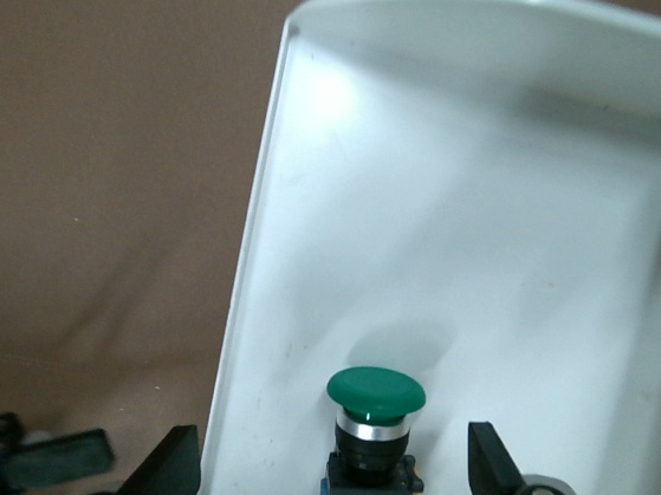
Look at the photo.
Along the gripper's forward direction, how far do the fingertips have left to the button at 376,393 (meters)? About 0.010 meters
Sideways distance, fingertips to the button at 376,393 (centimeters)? 1.6 centimeters to the right
